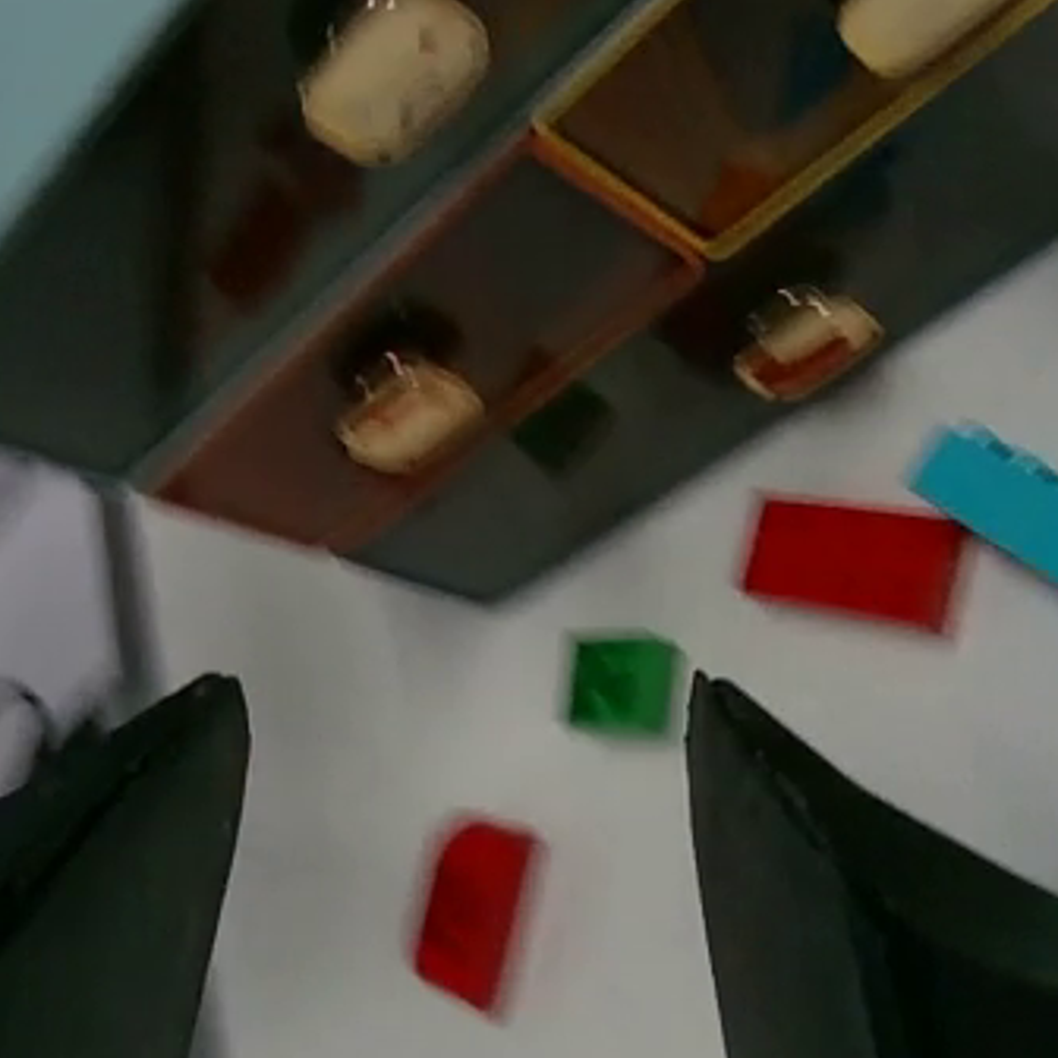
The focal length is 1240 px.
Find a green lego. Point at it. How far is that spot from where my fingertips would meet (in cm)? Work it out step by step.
Where the fingertips would meet: pixel (468, 701), depth ≈ 14.9 cm
Green lego: pixel (621, 672), depth ≈ 39.7 cm
Forward = object depth - fingertip depth = 39.7 - 14.9 = 24.8 cm
Right of the fingertips ≈ 3.9 cm
Down from the fingertips ≈ 1.8 cm
Straight-line distance = √(forward² + right² + down²) = √(24.8² + 3.9² + 1.8²) = 25.2 cm
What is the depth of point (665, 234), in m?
0.312
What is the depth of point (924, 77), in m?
0.285
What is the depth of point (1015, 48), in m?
0.284
